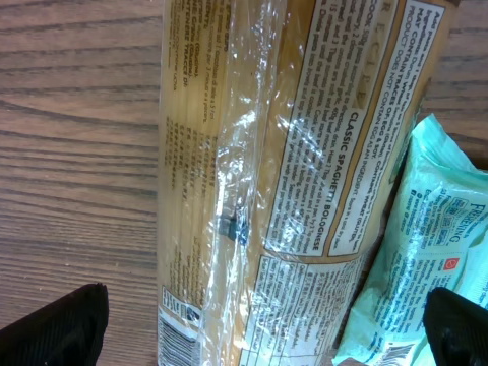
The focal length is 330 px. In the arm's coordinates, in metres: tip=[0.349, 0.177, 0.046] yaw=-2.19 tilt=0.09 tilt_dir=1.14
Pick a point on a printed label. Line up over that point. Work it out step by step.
Printed label: at (304, 291)
Where the gripper would land: (271, 269)
Gap right in the picture ~ 0.011 m
Gap up in the picture ~ -0.009 m
Picture right, in the arm's axes = (cos(yaw), sin(yaw)) = (cos(-2.19), sin(-2.19)) = (-0.580, -0.814)
Picture up, in the arm's axes = (-sin(yaw), cos(yaw)) = (0.814, -0.580)
Move = gap right * picture right + gap up * picture up = 0.011 * (-0.580, -0.814) + (-0.009) * (0.814, -0.580) = (-0.014, -0.004) m
Target = tip + move = (0.349, 0.177) + (-0.014, -0.004) = (0.335, 0.173) m
Length of the move = sqrt((-0.014)**2 + (-0.004)**2) = 0.015 m
Already lined up (within 0.02 m)? 0.015 < 0.02, so yes
